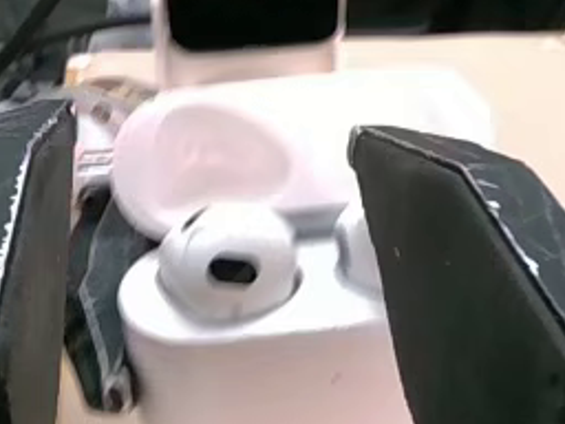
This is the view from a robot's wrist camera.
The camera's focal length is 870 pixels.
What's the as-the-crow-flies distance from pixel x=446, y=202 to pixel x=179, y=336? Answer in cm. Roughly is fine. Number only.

6

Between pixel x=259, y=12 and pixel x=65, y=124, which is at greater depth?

pixel x=259, y=12

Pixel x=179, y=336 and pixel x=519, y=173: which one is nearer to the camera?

pixel x=519, y=173

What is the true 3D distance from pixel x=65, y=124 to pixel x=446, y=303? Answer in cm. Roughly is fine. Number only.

4

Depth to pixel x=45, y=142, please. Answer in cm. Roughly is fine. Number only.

8

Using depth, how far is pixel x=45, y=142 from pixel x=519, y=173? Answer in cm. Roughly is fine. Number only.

4

